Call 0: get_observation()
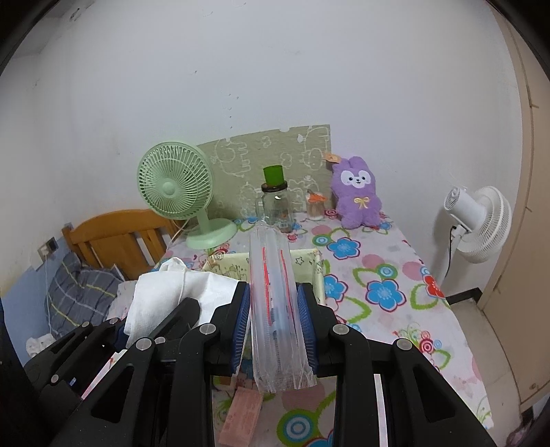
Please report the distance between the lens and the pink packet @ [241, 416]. 7.7 in
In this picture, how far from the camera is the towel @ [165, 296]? 4.7 in
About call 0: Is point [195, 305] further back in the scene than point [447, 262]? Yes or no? no
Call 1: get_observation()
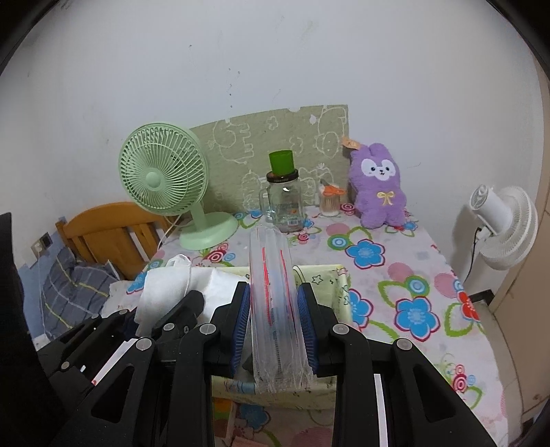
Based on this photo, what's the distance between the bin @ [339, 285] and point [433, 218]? 23.9 in
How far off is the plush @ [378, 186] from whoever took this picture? 17.2 in
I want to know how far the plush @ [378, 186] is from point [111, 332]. 20.3 in
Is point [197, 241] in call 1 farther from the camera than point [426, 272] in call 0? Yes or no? yes
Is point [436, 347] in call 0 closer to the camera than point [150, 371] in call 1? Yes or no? no
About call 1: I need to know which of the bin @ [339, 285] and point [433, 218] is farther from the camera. point [433, 218]
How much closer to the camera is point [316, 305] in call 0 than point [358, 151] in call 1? 15.1 in
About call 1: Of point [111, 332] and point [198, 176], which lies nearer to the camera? point [111, 332]
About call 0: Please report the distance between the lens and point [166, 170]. 17.4 in
